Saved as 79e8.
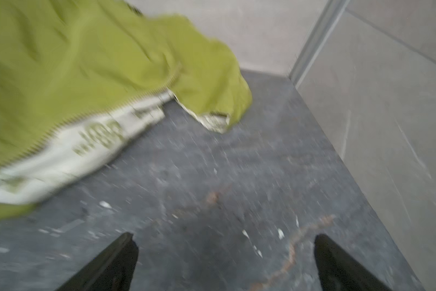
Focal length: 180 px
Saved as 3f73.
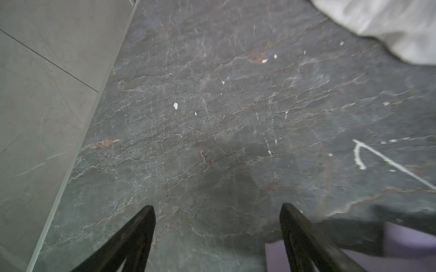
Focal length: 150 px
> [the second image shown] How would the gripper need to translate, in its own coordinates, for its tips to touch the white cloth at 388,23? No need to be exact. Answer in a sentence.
You'd move 171 millimetres right, 108 millimetres up and 114 millimetres forward.
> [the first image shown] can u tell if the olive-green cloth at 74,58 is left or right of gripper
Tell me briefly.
Left, no doubt.
